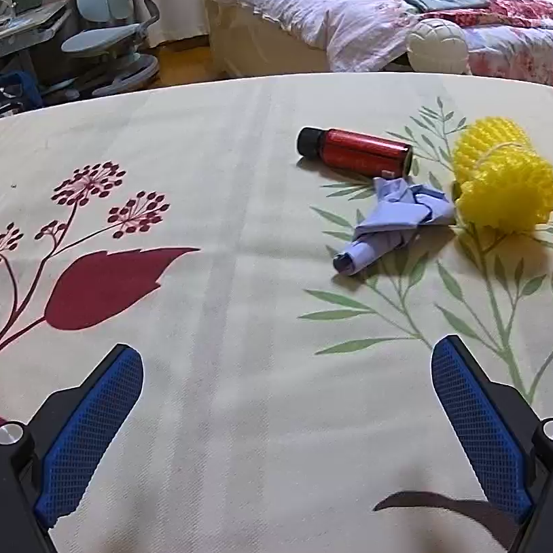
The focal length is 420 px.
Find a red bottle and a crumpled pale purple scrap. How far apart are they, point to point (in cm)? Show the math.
Red bottle: at (355, 151), depth ≈ 23.8 cm
Crumpled pale purple scrap: at (393, 225), depth ≈ 18.5 cm
Offset in the image plane ≈ 4.5 cm
Depth offset = 23.8 − 18.5 = 5.3 cm
Straight-line distance = √(offset in the image plane² + depth offset²) = √(4.5² + 5.3²) = 7.0 cm
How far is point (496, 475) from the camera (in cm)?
6.8
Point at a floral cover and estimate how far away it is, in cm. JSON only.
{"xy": [512, 11], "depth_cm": 64.3}
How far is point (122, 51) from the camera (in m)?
2.210
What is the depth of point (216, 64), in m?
2.194
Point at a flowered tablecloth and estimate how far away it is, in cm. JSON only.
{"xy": [212, 296], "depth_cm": 18.8}
